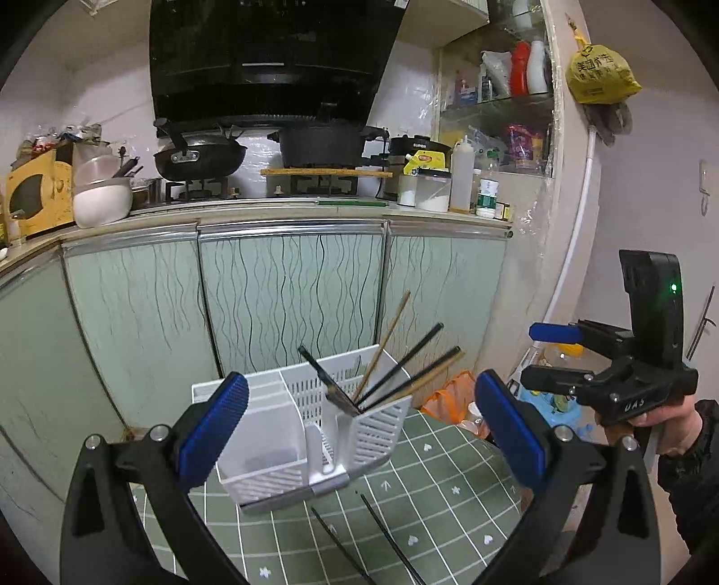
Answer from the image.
Which is closer to where the photo was taken from, the green grid-patterned mat at [450, 486] or the white utensil caddy at [310, 432]? -> The white utensil caddy
How far into the scene is pixel [180, 323], counting from the camera in inches? No need to be exact. -> 23in
Less than 64in from the camera: is that where the pale green cabinet doors at [288, 288] is? Answer yes or no. -> Yes
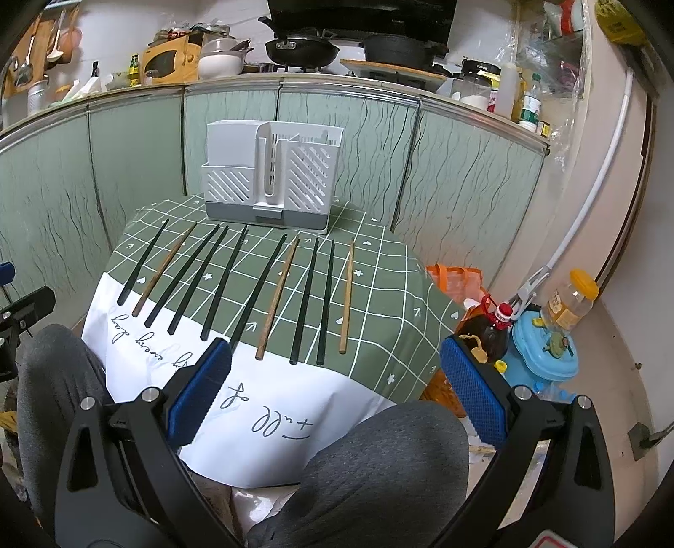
Which is closer to where the photo was taken from, pixel [524, 355] or the bench at [379, 304]? -> The bench at [379, 304]
How far into the scene is pixel [254, 288], counting from the camera in inches? No need to be exact. -> 13in
Less than 49in from the camera: is that where pixel [490, 305] is? Answer yes or no. -> Yes
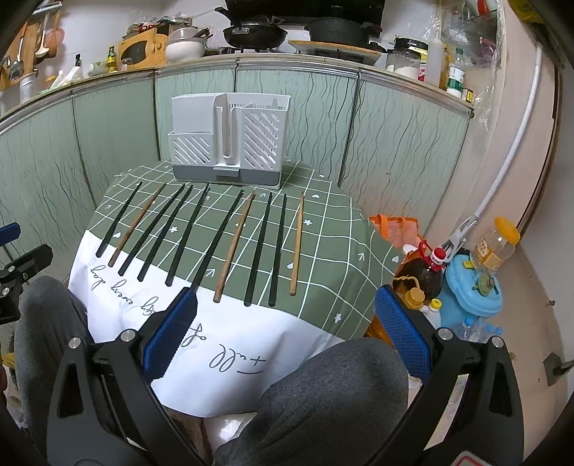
Which is closer to where the photo was taken from, the blue container at [470, 286] or the grey-white slotted utensil holder at [229, 138]? -> The grey-white slotted utensil holder
How far into the scene is pixel [257, 182], counting from the camera in inches? No need to be exact. -> 17in
Less than 20in from the camera: is that where pixel [198, 206] is? Answer yes or no. -> Yes
